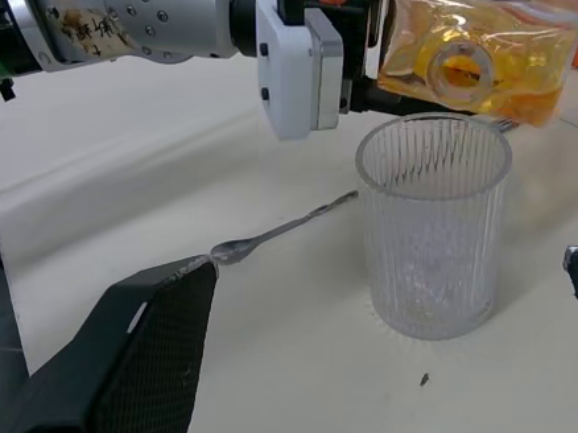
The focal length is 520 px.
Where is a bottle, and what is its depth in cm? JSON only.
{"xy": [465, 50], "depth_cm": 23.1}
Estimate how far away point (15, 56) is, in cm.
26.8
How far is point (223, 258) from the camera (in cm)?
32.1
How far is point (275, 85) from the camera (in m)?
0.207
